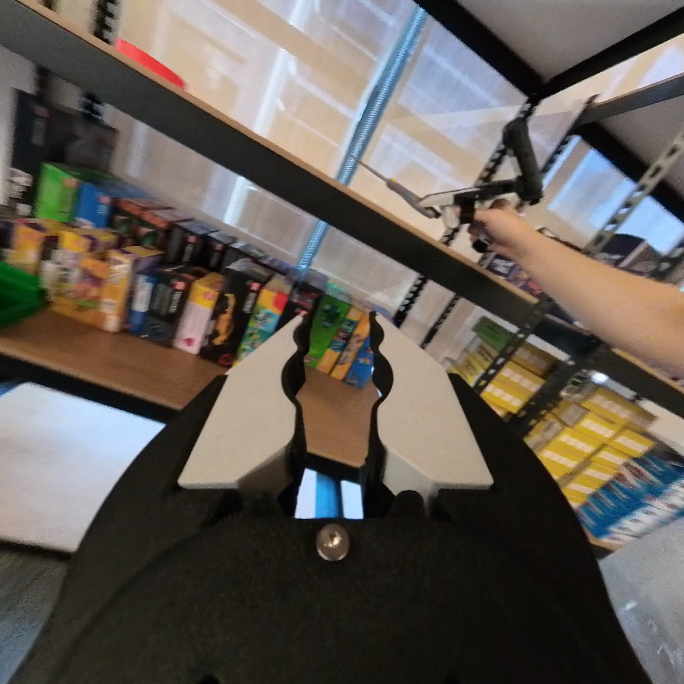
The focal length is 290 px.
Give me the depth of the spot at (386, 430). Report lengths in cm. 7.6 centimeters
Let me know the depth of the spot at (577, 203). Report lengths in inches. 41.6 inches
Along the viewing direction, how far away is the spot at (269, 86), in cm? 86.6 centimeters
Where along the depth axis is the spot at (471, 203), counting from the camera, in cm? 47.9 centimeters
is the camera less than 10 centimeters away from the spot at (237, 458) Yes
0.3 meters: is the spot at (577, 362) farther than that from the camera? Yes
